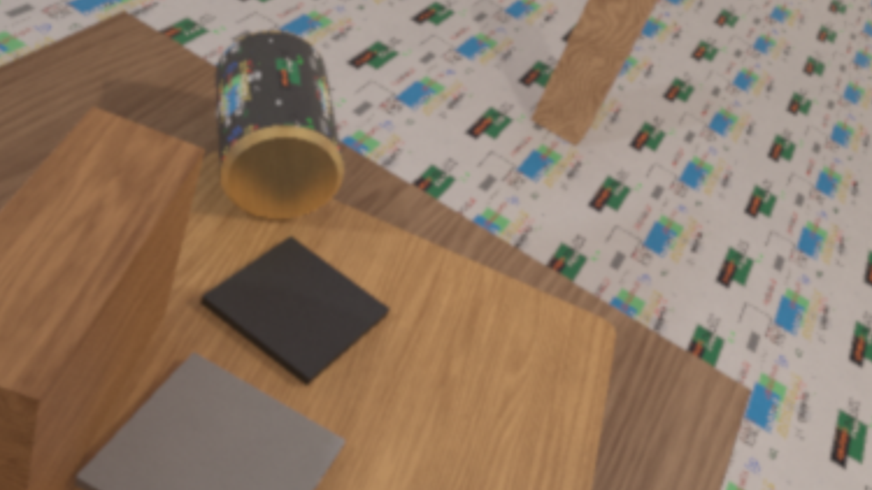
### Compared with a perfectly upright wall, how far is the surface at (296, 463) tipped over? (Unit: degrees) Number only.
90

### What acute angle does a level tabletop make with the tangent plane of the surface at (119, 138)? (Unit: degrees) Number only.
0

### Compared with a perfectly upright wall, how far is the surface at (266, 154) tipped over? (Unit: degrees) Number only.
0

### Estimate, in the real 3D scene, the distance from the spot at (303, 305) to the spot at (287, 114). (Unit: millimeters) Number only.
113

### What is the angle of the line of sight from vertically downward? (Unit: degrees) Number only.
50

